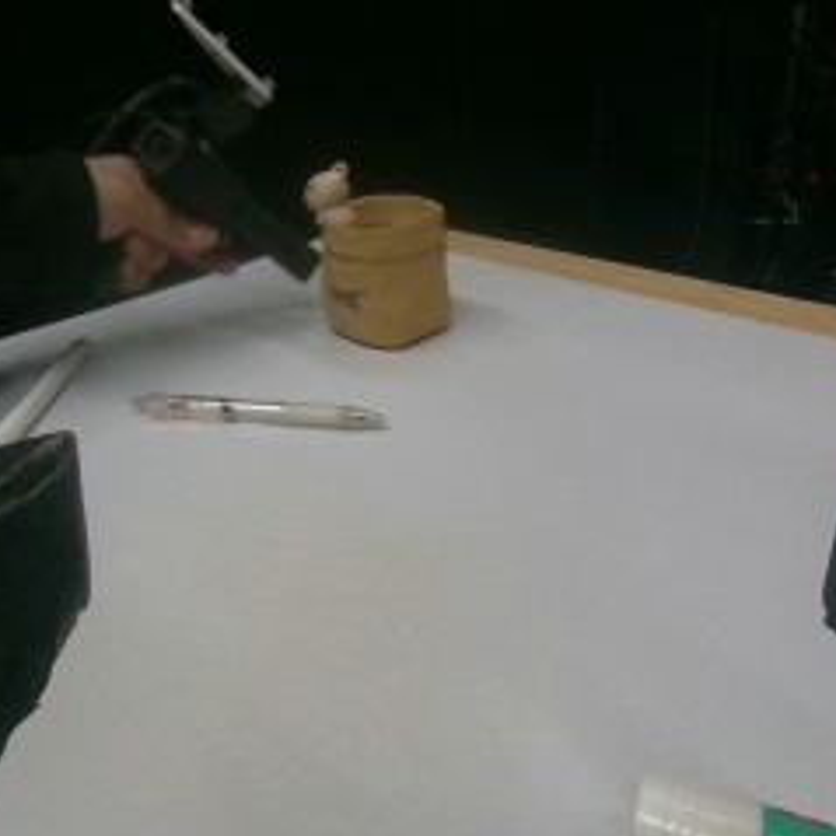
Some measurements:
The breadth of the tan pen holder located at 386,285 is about 7.5 centimeters.
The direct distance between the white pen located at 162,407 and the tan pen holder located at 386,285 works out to 14.6 centimeters.
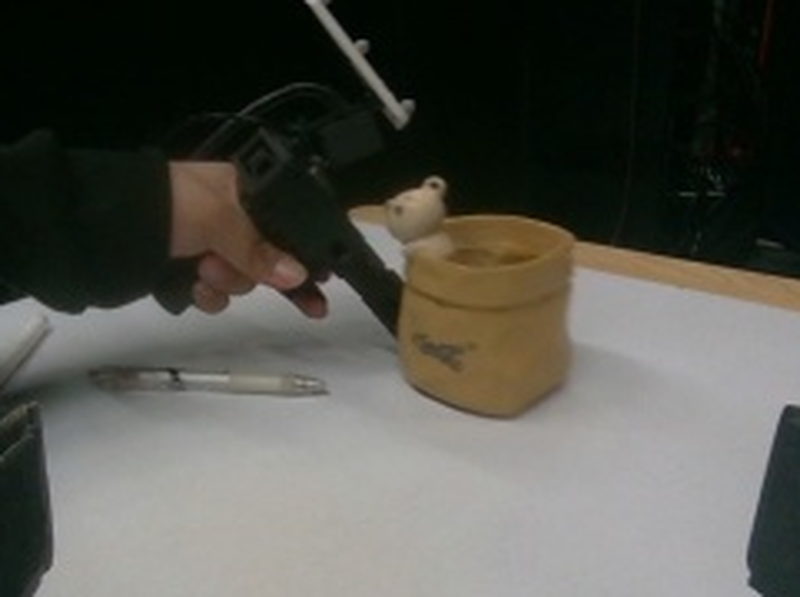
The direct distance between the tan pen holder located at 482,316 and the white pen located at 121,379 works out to 21.6 centimeters.
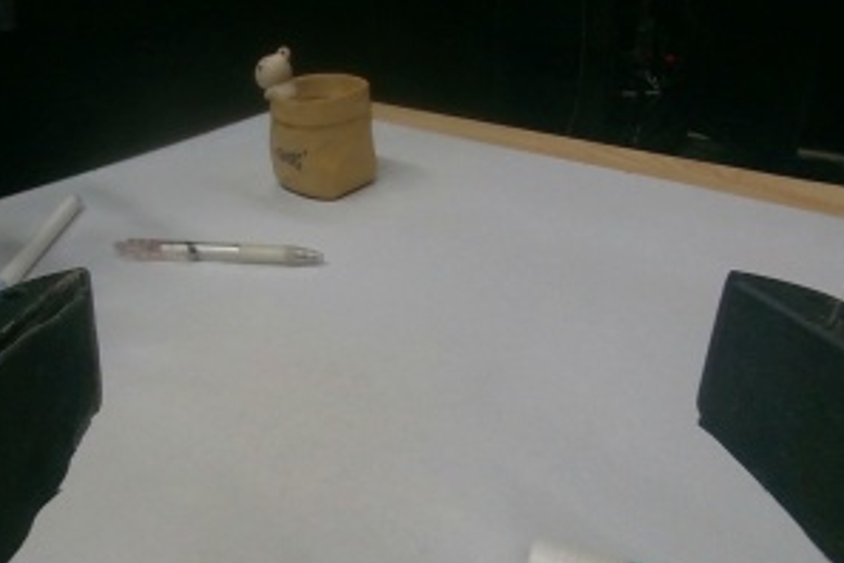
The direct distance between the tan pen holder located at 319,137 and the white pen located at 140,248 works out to 14.7 centimeters.
